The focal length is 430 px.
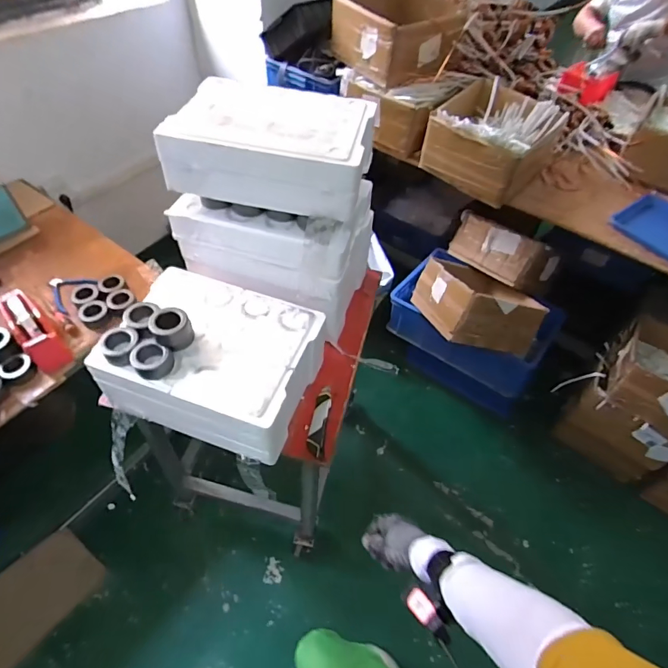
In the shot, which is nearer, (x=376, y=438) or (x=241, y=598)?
(x=241, y=598)

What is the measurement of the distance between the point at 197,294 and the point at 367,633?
1124 mm

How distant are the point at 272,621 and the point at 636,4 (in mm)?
2735

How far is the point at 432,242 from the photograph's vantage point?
214.5cm

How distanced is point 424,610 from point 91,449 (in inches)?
57.43

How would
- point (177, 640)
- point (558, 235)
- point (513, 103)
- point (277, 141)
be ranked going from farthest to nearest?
point (558, 235)
point (513, 103)
point (177, 640)
point (277, 141)

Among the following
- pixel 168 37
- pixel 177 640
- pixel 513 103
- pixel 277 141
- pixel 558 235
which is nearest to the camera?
pixel 277 141

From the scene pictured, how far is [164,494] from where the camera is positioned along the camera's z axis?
54.87 inches

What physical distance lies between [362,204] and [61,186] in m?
1.212

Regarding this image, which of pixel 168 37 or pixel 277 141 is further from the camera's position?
pixel 168 37

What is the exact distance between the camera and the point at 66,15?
1357 millimetres

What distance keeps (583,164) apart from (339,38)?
87.7 centimetres

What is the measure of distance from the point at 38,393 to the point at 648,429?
67.17 inches

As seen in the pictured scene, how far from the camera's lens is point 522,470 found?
1.702m

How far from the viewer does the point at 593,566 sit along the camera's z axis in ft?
4.664

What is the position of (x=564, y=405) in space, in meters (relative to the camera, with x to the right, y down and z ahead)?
(0.894, 0.276, 1.667)

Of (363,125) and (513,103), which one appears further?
(513,103)

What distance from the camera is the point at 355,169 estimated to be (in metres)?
0.770

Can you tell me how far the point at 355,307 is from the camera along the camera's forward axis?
3.807 ft

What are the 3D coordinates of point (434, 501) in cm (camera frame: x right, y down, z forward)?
(35.1, 58.6, 150.2)

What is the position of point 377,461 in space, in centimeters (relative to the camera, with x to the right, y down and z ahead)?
(15.4, 45.4, 152.8)

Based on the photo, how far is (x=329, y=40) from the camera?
1497 mm

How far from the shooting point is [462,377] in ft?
5.744
